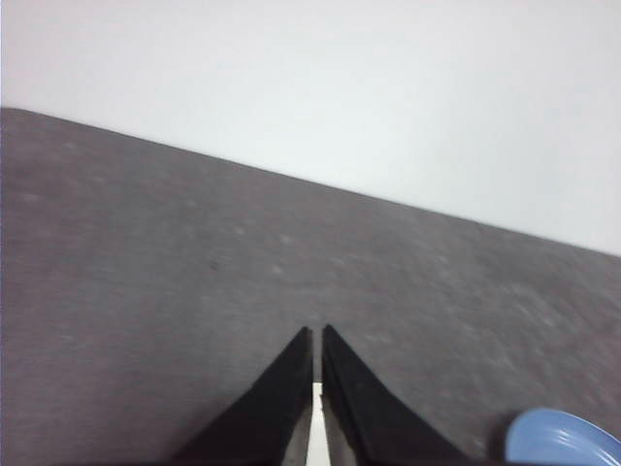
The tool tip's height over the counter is 10 in.
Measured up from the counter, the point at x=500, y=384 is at 0 in.
